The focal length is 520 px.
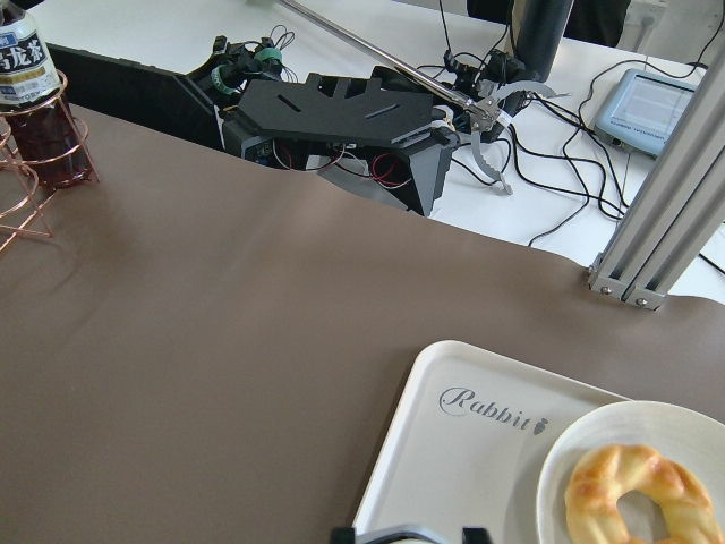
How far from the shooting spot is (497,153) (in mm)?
808

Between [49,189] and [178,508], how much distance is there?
39.8cm

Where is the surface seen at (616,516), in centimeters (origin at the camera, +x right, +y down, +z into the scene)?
(17.2, 16.7, 35.5)

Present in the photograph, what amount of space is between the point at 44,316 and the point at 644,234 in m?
0.54

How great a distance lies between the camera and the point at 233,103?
79.3 cm

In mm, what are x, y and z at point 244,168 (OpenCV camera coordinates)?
(-141, -120, 615)

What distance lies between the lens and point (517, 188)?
0.76 metres

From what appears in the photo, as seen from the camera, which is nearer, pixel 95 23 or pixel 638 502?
pixel 638 502

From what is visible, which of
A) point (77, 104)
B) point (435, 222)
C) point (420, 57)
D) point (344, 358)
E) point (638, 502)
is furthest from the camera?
point (420, 57)

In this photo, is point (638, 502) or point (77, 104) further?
point (77, 104)

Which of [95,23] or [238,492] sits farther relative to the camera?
[95,23]

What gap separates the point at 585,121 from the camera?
864mm

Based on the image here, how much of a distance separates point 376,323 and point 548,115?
58.1 cm

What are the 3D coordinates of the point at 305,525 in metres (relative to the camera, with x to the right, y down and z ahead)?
(-0.042, 0.183, 0.375)

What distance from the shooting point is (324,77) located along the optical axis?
0.71 metres

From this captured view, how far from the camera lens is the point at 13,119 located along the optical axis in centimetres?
51.1

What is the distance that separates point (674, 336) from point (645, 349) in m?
0.04

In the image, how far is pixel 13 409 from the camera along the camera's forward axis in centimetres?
42.5

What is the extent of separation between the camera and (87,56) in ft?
2.23

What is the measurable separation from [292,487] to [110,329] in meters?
0.22

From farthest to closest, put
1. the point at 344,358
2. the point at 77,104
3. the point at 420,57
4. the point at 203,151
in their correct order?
the point at 420,57 > the point at 77,104 > the point at 203,151 > the point at 344,358

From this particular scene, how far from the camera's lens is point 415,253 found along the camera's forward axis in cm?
53.8

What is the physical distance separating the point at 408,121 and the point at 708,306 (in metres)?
0.38
